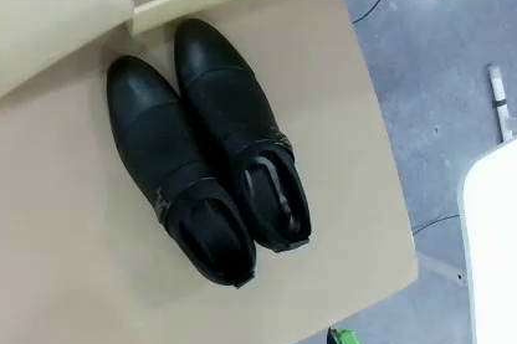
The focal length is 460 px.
Lengthwise, the shoe located at (x=154, y=140) comes in at around 262 millimeters.
